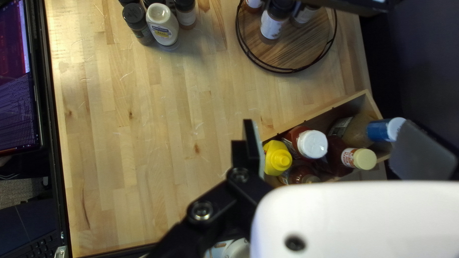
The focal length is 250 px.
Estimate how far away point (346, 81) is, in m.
0.638
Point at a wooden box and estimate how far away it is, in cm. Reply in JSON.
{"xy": [356, 104], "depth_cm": 54.1}
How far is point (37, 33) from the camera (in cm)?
56.8
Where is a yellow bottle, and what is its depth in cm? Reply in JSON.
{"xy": [278, 162], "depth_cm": 45.7}
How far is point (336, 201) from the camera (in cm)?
8.4
